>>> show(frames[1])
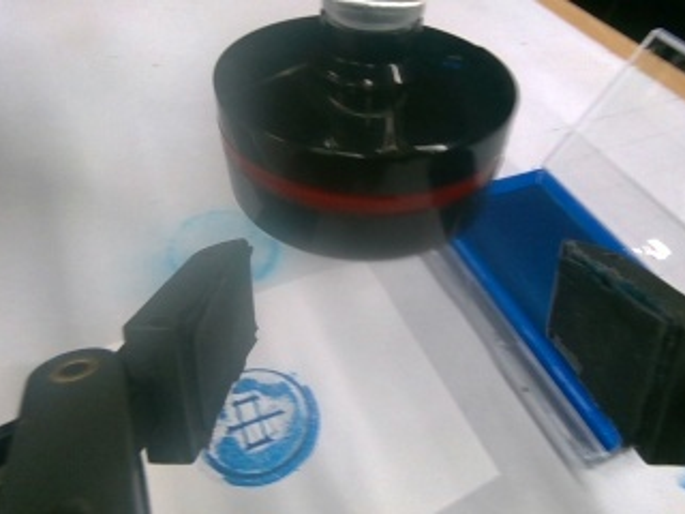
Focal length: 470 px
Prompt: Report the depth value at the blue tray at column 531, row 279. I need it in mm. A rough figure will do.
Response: 204 mm.

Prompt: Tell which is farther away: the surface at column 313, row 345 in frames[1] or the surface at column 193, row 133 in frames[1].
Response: The surface at column 193, row 133 in frames[1].

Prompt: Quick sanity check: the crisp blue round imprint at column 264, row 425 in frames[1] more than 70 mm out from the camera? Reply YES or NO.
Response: YES.

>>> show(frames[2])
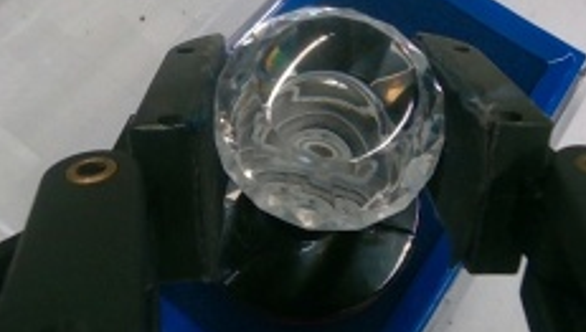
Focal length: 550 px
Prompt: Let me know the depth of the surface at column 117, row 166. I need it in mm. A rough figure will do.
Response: 77 mm.

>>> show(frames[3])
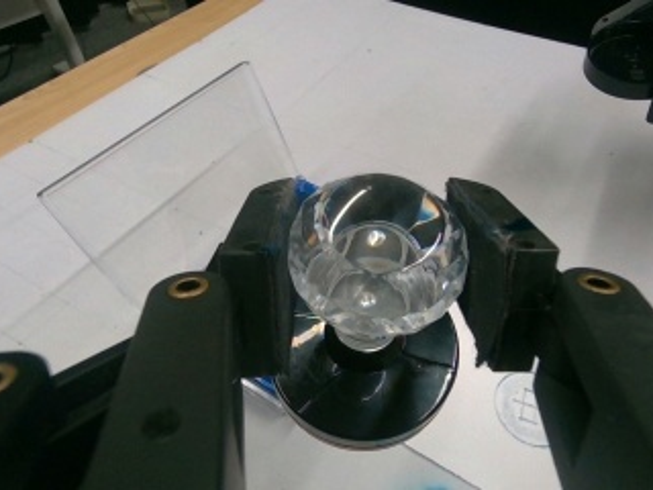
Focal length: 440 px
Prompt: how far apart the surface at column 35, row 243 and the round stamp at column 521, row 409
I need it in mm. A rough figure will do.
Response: 309 mm.

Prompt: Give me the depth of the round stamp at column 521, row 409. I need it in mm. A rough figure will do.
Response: 222 mm.

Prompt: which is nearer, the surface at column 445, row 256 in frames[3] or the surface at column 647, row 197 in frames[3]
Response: The surface at column 445, row 256 in frames[3].

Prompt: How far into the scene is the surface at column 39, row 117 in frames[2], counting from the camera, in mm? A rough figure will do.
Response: 157 mm.

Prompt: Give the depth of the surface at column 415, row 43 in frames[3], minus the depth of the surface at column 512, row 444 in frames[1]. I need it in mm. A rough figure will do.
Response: 300 mm.

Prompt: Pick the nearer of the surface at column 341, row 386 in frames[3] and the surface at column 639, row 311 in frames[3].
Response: The surface at column 639, row 311 in frames[3].

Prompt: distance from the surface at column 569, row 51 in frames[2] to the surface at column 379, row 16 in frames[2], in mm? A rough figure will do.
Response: 57 mm.

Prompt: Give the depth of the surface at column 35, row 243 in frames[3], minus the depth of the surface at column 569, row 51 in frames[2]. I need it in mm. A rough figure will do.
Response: 136 mm.

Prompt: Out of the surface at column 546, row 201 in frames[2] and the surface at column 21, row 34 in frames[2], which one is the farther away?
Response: The surface at column 21, row 34 in frames[2].

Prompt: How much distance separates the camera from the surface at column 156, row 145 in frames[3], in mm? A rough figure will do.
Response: 230 mm.

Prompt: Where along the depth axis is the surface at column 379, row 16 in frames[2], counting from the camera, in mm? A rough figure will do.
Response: 158 mm.

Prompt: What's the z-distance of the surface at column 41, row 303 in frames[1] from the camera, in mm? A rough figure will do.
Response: 189 mm.

